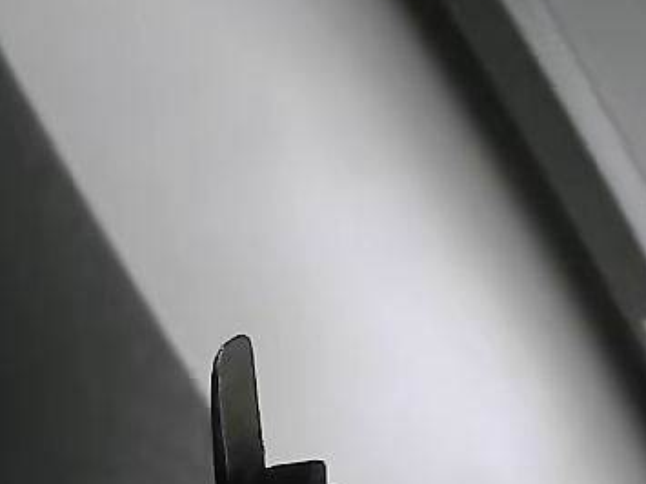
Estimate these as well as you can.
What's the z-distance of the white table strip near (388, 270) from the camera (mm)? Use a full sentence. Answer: Looking through the camera, the white table strip near (388, 270) is about 270mm away.
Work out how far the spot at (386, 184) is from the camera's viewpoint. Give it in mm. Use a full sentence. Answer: From the viewpoint of this photo, the spot at (386, 184) is 269mm away.
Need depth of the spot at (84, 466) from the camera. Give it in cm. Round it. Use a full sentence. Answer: From the lens, the spot at (84, 466) is about 26cm away.
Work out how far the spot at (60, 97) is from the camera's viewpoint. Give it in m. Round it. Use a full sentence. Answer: Along the camera's viewing axis, the spot at (60, 97) is 0.26m out.
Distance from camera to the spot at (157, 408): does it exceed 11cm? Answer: yes
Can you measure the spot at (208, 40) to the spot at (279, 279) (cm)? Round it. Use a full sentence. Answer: Going straight from the spot at (208, 40) to the spot at (279, 279) covers 5cm.
